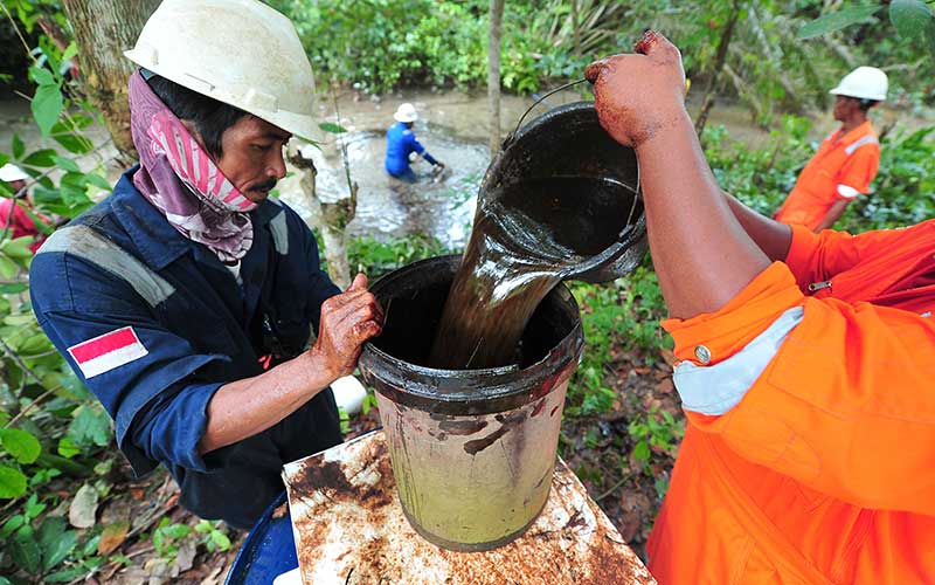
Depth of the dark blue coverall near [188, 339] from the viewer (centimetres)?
113.5
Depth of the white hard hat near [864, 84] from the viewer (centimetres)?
268.7
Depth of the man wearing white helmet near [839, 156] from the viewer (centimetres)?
260.5
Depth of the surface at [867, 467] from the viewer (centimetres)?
67.2
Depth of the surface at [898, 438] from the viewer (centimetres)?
65.9
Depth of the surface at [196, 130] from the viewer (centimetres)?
104.3
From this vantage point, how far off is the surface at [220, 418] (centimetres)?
97.9
